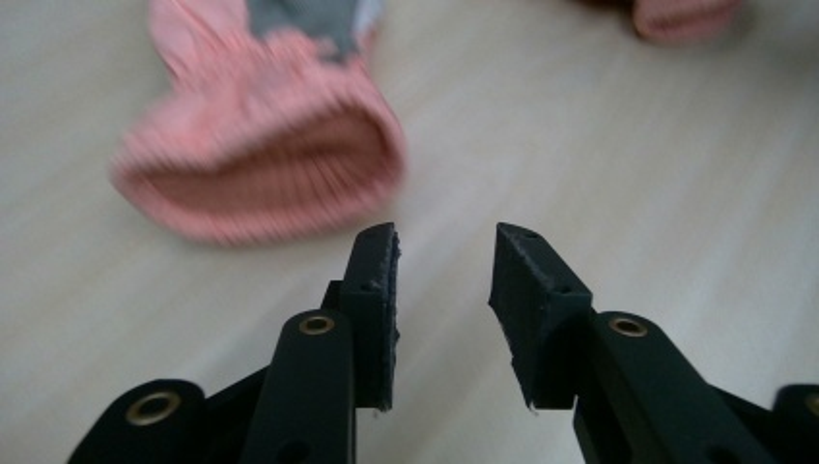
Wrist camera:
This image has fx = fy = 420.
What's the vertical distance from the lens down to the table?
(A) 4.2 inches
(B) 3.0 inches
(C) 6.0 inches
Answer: C
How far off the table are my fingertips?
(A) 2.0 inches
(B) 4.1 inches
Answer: A
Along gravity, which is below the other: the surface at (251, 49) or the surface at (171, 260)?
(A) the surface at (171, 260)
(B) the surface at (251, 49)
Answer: A
